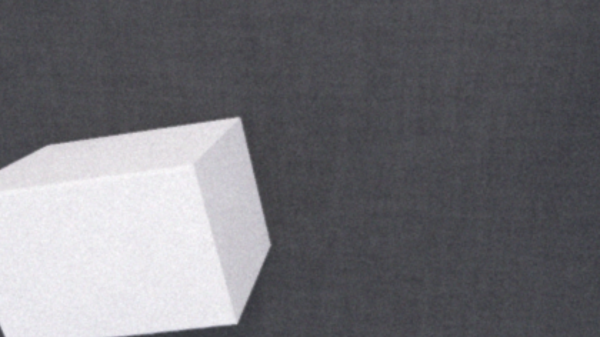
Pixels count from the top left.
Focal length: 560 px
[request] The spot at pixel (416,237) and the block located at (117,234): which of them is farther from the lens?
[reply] The spot at pixel (416,237)
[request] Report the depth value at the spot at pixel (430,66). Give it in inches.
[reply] Around 5.9 in
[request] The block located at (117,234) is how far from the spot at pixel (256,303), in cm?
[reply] Around 6.6 cm
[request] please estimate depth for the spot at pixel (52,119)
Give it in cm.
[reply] Around 17.2 cm
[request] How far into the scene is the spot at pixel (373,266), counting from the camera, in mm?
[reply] Around 173 mm
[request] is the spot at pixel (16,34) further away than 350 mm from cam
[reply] No
